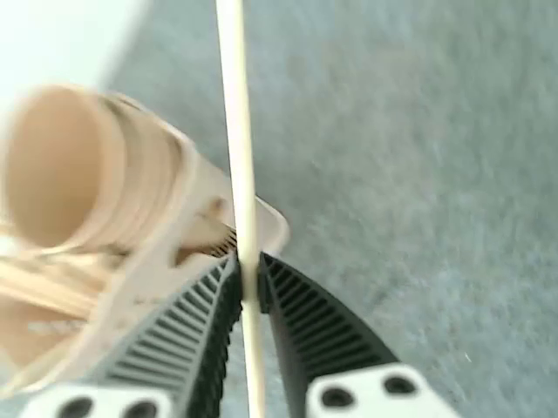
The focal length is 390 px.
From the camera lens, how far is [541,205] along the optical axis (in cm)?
28.2

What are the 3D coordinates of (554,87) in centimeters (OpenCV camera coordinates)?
(21.1, -9.4, 30.0)

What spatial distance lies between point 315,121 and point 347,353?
11.68 inches

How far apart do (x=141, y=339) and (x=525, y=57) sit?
352mm

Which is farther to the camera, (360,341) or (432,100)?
(432,100)

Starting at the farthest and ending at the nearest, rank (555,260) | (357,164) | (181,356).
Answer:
(357,164), (555,260), (181,356)

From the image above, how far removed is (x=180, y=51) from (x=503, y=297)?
0.394 m

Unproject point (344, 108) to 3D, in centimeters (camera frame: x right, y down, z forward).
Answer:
(6.0, -9.2, 35.3)

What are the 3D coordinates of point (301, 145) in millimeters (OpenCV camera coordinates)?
(21, -59, 358)

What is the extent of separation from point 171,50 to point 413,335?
385mm

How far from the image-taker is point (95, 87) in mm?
438

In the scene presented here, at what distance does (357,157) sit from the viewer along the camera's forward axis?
0.337 metres

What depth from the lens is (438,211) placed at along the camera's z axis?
0.304 meters

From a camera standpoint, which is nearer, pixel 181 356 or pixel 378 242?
pixel 181 356

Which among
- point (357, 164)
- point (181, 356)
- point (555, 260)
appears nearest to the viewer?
point (181, 356)

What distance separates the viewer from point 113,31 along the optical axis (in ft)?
1.401

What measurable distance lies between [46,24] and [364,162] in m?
0.323

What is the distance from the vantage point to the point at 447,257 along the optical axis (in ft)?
0.959

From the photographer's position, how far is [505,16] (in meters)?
0.327

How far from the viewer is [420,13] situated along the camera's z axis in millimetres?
352

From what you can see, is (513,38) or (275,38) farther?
(275,38)

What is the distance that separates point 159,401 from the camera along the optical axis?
0.235 ft

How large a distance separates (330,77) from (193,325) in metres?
0.318
